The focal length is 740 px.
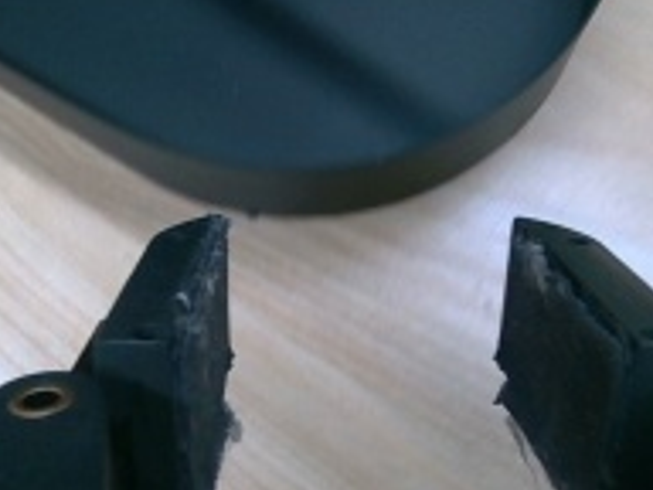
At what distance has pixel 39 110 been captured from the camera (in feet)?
0.622

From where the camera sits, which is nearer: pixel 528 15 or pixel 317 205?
pixel 317 205

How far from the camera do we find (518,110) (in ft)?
0.548

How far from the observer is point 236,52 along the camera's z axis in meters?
0.193

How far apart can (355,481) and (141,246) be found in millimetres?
75

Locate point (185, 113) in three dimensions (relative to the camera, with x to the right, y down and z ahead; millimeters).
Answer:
(-36, -33, 189)

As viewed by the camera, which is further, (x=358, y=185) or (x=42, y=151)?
(x=42, y=151)

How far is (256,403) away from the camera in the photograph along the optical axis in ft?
0.550

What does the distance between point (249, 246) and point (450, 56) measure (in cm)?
7.1

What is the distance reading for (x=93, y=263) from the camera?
17.9cm

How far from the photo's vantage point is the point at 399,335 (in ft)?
0.562

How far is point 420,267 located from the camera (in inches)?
6.93

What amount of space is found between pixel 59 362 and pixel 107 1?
9.8cm

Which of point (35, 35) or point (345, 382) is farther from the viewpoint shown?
point (35, 35)

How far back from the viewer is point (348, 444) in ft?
0.539

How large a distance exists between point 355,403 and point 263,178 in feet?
0.179

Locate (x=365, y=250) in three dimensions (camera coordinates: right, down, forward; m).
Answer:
(0.009, 0.001, 0.178)

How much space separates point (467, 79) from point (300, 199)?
0.056 m

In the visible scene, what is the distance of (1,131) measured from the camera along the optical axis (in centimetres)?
19.1

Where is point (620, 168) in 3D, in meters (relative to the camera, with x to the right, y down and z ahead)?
(0.072, -0.019, 0.182)
